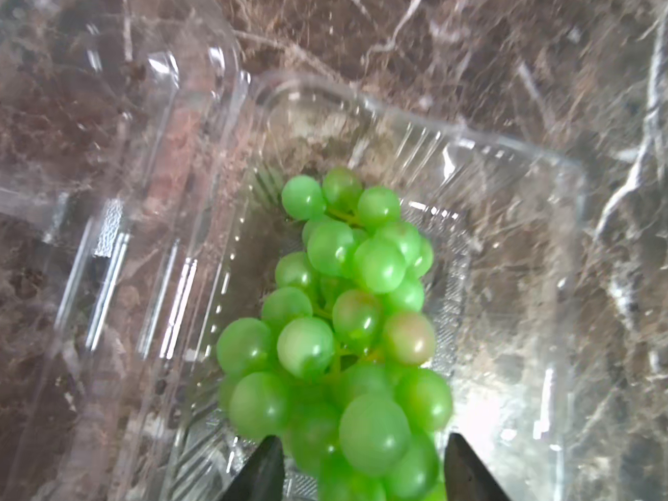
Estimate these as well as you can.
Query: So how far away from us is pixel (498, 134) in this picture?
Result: 19.0 centimetres
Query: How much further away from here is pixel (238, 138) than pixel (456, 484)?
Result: 9.8 centimetres
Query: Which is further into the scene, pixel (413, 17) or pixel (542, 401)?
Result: pixel (413, 17)
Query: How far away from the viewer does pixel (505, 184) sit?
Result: 18.6 centimetres
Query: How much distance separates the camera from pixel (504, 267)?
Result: 17.8 centimetres
